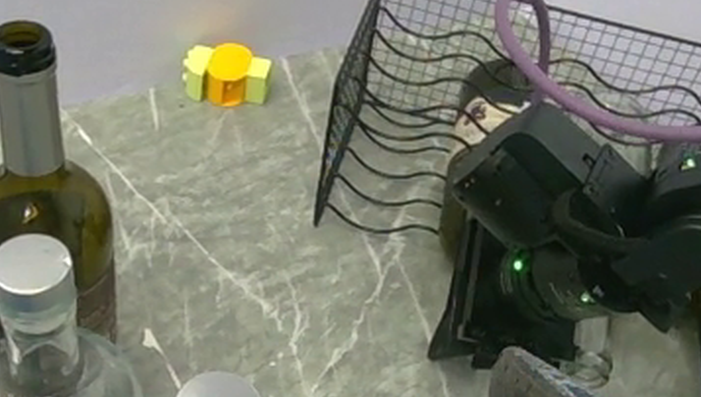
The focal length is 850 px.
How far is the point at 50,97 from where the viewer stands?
37.7 cm

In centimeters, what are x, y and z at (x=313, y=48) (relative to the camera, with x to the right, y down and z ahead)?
(-4.3, -16.1, 92.9)

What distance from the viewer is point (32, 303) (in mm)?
332

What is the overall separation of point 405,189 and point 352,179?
0.161 ft

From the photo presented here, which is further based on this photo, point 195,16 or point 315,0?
point 315,0

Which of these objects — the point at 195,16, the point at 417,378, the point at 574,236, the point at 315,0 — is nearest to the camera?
the point at 574,236

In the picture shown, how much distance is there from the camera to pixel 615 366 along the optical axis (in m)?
0.671

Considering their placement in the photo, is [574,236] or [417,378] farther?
[417,378]

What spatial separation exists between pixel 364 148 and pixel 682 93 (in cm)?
36.8

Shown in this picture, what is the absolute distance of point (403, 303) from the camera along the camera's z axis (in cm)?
68.1

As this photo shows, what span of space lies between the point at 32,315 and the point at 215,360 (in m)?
0.280

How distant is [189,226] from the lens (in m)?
0.703

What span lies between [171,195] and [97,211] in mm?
294

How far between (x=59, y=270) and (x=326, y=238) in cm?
39.5

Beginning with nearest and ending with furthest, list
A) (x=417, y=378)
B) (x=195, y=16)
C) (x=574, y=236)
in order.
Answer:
(x=574, y=236), (x=417, y=378), (x=195, y=16)

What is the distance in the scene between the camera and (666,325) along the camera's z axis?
48.7 centimetres

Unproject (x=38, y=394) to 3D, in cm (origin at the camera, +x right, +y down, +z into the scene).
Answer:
(-14.4, 9.0, 37.4)

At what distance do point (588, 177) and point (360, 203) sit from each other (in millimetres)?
331

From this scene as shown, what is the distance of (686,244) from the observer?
0.409 m

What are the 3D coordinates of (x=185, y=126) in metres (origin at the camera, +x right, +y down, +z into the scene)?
(-0.157, -0.067, 0.798)

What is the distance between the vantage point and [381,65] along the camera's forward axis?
0.928 meters

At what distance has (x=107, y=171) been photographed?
73.3cm

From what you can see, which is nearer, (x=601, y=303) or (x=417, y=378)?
(x=601, y=303)
